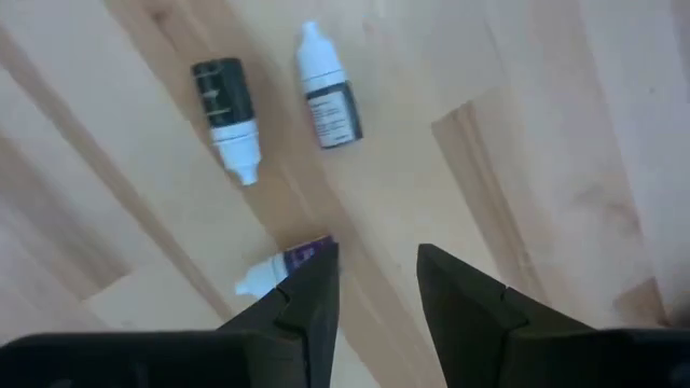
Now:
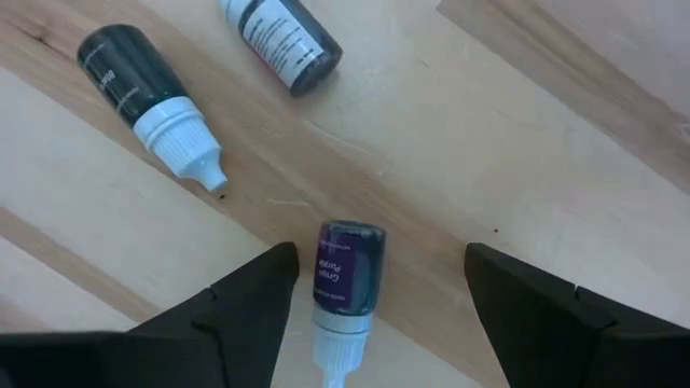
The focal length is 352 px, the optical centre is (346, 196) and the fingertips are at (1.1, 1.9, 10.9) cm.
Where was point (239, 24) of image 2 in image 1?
[310, 96]
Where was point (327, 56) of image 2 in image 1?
[353, 140]
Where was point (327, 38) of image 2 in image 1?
[358, 129]
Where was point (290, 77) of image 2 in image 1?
[327, 142]
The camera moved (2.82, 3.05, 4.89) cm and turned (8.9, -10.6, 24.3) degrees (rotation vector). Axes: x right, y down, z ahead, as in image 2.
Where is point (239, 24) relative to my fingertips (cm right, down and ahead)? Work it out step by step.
Match in image 1: (310, 96)
Lens distortion: small
With the camera's turn undone = (310, 96) rotated by (-8.9, 10.6, -24.3) degrees = (348, 162)
Parallax in y = 162 - 24 = 138 px
Pixels from centre = 162 - 196 = -34 px
Depth = (focal length × move down - pixels from centre × move ahead) / parallax = (352 × 3.05 - (-34) × 4.89) / 138 = (1073.6 - (-166.26)) / 138 = 1239.86 / 138 = 9.0 cm
Right of the camera = (x - centre x) × depth / focal length = (239 - 346) × 9.0 / 352 = -2.7 cm
Down from the camera = (y - centre y) × depth / focal length = (24 - 196) × 9.0 / 352 = -4.4 cm
Offset = (right, down, depth) - fingertips = (-2.7, -4.4, 9.0) - (1.1, 1.9, 10.9) = (-3.8, -6.3, -1.9) cm
Between the fingers? no
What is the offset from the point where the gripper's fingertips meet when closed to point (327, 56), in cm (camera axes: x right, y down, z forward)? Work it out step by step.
Match in image 1: (353, 140)
Lens distortion: small
With the camera's turn undone = (353, 140) rotated by (-8.9, 10.6, -24.3) degrees = (404, 182)
Parallax in y = 182 - 56 = 126 px
Pixels from centre = 182 - 196 = -14 px
Depth = (focal length × move down - pixels from centre × move ahead) / parallax = (352 × 3.05 - (-14) × 4.89) / 126 = (1073.6 - (-68.46)) / 126 = 1142.06 / 126 = 9.1 cm
Right of the camera = (x - centre x) × depth / focal length = (327 - 346) × 9.1 / 352 = -0.5 cm
Down from the camera = (y - centre y) × depth / focal length = (56 - 196) × 9.1 / 352 = -3.6 cm
Offset = (right, down, depth) - fingertips = (-0.5, -3.6, 9.1) - (1.1, 1.9, 10.9) = (-1.6, -5.5, -1.8) cm
Between the fingers? no
